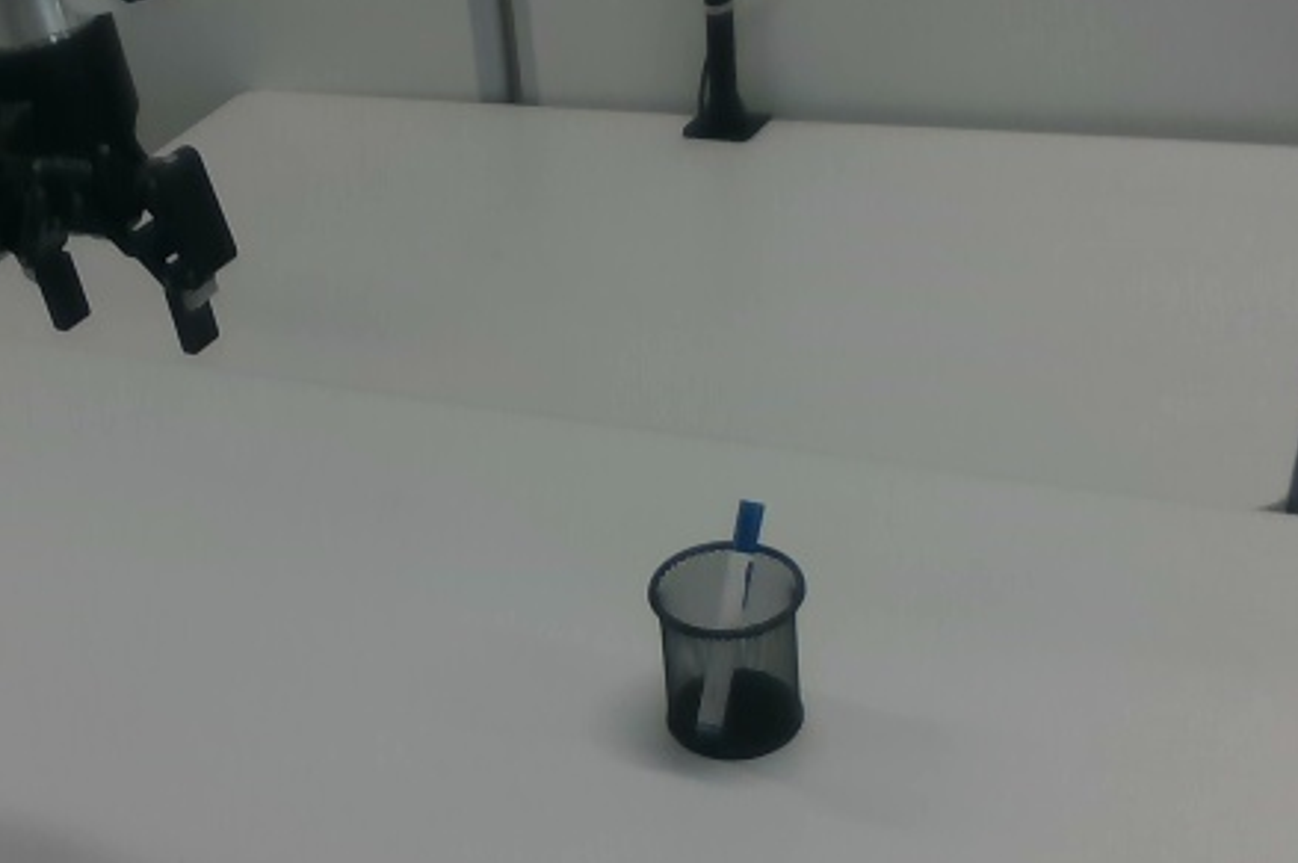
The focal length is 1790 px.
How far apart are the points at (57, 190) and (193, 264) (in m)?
0.08
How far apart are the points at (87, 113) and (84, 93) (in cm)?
1.0
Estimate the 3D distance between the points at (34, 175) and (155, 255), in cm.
7.7
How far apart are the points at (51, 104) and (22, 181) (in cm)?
7.9
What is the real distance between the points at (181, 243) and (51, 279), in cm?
11.7
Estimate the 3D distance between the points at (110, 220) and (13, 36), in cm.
10.0
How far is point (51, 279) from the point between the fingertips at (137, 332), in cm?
5.3
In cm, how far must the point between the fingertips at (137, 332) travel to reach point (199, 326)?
5.7
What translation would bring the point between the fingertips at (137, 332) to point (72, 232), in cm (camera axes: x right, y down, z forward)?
-2.5, -4.6, -3.7
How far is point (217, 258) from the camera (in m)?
0.86
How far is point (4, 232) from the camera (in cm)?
92.0
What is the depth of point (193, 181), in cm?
84.1
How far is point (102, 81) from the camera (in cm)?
82.7
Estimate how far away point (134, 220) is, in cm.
87.3
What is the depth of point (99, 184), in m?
0.85
